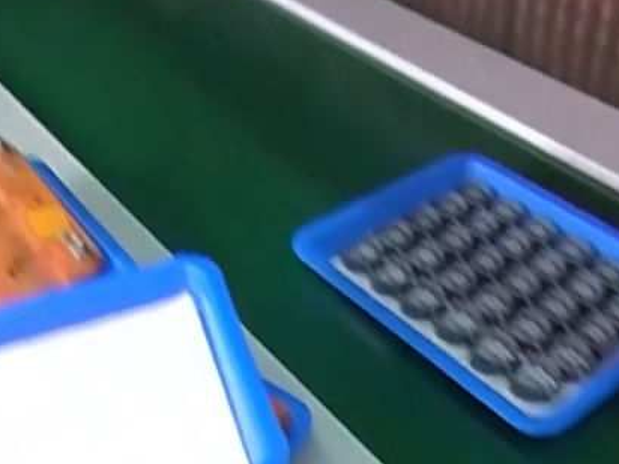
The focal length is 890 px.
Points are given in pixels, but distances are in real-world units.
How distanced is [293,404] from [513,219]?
0.766 ft

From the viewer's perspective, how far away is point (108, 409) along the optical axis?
517 mm

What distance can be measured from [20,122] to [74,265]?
0.542 metres

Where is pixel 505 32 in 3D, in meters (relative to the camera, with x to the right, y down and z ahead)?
(0.286, -0.292, 1.285)

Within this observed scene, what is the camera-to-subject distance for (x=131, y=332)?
49.8cm

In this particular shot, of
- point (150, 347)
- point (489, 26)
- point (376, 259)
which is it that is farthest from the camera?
point (489, 26)

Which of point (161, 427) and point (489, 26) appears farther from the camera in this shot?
point (489, 26)

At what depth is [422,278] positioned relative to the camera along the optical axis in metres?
0.560

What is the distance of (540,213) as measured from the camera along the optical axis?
0.610 metres

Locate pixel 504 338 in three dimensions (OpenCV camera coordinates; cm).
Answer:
(11.4, 6.2, 51.5)

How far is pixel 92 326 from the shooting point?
0.490 meters

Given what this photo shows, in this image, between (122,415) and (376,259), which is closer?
(122,415)

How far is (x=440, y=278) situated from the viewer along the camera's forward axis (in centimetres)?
56.1

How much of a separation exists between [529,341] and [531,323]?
0.012m

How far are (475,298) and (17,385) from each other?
267 mm

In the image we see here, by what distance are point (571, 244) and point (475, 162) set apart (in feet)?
0.344

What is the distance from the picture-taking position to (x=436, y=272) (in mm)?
564

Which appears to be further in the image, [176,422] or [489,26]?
[489,26]

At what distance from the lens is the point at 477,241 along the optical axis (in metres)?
0.585

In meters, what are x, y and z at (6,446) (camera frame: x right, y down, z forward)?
(-0.168, 0.119, 0.507)

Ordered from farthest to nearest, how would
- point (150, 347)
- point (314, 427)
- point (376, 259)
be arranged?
point (376, 259)
point (150, 347)
point (314, 427)

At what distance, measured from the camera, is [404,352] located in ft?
2.146
